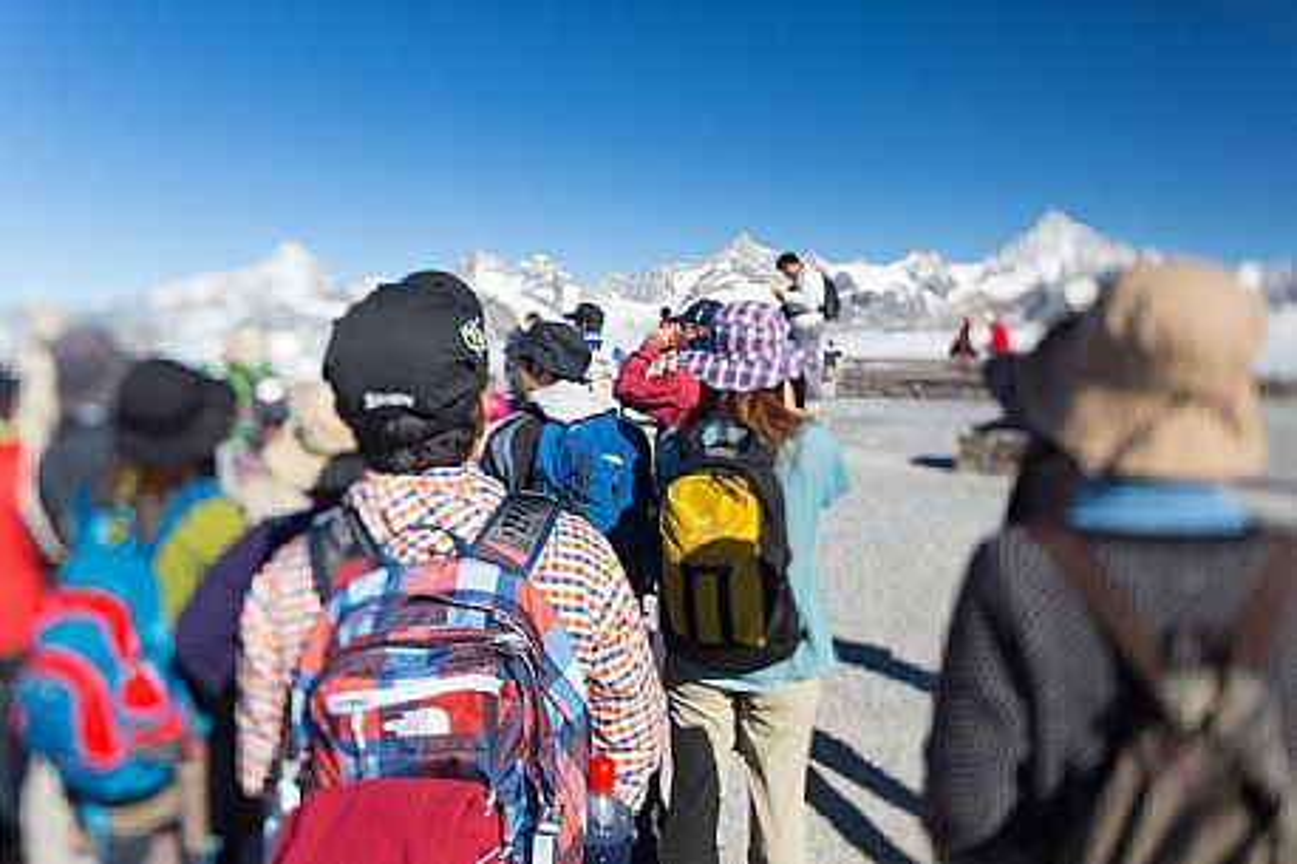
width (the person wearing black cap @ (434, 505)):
0.55 m
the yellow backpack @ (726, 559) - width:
0.23 m
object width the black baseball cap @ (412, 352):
0.19 m
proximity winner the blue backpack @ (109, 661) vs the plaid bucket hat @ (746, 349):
The blue backpack
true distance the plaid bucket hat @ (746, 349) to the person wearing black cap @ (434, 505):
0.87 m
